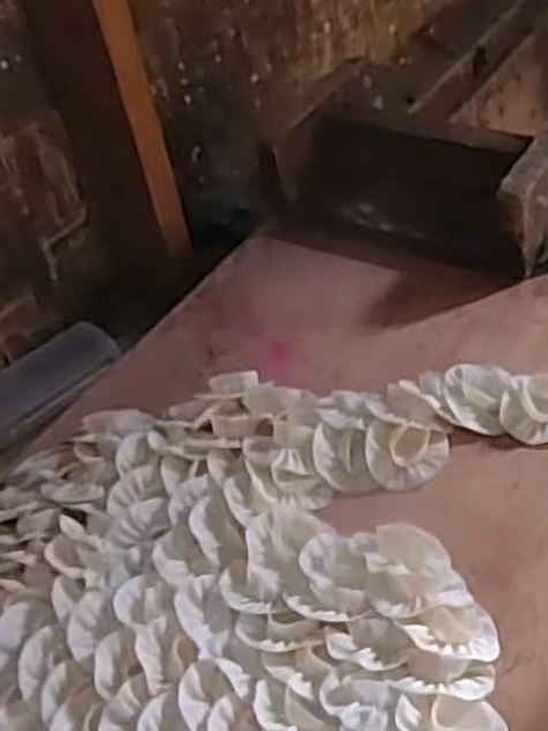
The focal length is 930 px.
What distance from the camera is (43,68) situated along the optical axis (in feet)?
3.447

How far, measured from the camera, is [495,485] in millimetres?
737

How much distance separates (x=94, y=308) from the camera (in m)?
1.173

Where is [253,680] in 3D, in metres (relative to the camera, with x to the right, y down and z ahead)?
(-0.014, 0.213, 0.612)

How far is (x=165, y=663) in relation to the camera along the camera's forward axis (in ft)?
2.095

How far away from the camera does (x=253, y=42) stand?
130.6 cm

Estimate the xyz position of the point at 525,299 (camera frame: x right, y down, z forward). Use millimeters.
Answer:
(248, -64, 906)

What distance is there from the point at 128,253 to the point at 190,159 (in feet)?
0.648

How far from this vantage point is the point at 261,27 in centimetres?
131.0

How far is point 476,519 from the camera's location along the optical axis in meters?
0.715

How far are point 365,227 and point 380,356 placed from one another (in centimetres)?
20.1

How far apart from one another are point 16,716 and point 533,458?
0.436 meters

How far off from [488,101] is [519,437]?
3.380 feet

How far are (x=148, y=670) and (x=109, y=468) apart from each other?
223 mm

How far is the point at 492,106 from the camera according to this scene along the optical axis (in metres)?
1.662

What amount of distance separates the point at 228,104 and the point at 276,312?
43.1cm

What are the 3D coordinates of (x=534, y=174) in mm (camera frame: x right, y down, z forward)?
(248, -178, 884)

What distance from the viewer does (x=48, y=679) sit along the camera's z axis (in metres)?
0.648
